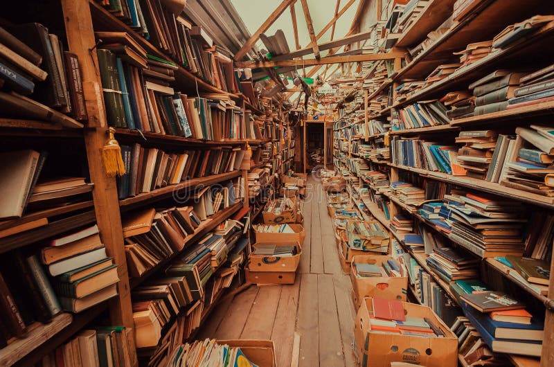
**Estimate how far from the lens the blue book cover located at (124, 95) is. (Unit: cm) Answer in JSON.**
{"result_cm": 84.5}

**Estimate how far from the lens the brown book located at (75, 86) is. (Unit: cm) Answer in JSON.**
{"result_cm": 70.6}

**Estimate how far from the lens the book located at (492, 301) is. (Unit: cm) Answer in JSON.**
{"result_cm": 90.1}

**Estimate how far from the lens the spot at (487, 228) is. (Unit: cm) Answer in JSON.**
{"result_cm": 93.5}

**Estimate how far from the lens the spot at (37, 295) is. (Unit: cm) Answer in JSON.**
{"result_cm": 65.7}

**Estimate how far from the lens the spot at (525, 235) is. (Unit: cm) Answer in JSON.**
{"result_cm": 91.9}

